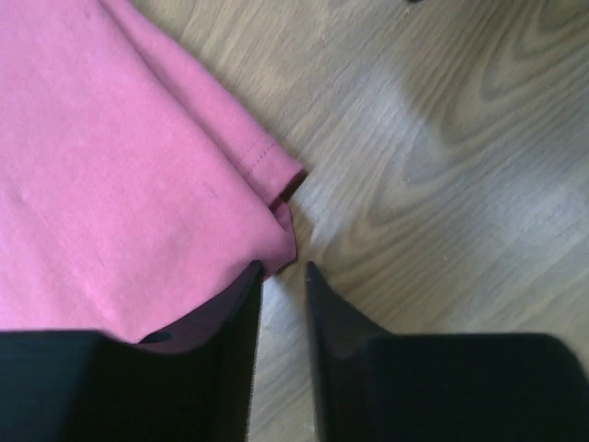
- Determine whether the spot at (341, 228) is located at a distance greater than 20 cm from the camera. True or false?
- false
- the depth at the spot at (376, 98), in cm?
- 13.8 cm
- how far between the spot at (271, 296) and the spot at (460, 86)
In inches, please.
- 4.4 in
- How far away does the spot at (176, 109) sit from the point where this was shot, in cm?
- 14.7 cm
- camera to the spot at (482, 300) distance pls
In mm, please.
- 133 mm
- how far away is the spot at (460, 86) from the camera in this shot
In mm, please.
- 129 mm
